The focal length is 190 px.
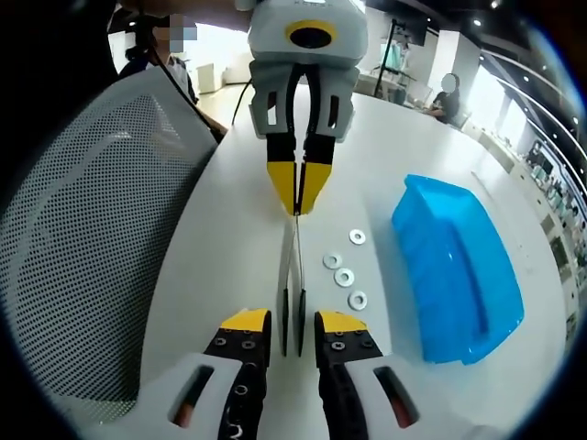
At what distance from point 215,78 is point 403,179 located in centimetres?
415.3

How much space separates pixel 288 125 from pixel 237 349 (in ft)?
0.457

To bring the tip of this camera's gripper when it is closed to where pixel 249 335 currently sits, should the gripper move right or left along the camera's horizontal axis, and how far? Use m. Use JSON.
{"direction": "left", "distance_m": 0.024}

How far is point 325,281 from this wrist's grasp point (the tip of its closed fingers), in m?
0.031

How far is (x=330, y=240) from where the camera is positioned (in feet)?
0.545

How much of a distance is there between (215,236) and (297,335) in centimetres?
10.5

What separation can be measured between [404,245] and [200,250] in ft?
0.598

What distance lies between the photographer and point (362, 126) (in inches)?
13.87

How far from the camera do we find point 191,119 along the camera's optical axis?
207 mm

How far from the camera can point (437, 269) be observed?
4.42 inches

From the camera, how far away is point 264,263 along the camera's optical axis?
14.7cm

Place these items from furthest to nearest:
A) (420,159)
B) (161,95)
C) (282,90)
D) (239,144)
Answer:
(420,159)
(239,144)
(161,95)
(282,90)

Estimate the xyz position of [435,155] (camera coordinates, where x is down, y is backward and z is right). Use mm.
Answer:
(-153, -327, 309)

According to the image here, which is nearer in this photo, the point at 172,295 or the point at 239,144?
the point at 172,295

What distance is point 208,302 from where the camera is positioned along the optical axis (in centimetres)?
12.2

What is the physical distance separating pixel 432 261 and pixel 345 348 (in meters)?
0.100

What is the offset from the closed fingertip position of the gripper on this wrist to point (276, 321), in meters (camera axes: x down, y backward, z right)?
(0.004, 0.006, -0.017)

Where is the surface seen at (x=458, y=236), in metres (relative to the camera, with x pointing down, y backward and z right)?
(0.015, -0.178, 0.202)

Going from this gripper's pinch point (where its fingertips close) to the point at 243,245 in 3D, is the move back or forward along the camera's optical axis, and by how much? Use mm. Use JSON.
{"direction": "forward", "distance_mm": 30}

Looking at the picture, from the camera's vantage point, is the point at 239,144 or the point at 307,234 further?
the point at 239,144

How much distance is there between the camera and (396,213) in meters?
0.177

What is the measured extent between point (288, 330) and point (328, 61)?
190 mm

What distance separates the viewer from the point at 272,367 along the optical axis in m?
0.099

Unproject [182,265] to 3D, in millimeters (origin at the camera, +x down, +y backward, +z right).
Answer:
(34, -137, -93)

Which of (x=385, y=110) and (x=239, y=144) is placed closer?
(x=239, y=144)

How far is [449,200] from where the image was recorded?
16.8 cm

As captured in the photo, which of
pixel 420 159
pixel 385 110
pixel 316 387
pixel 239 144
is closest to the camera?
pixel 316 387
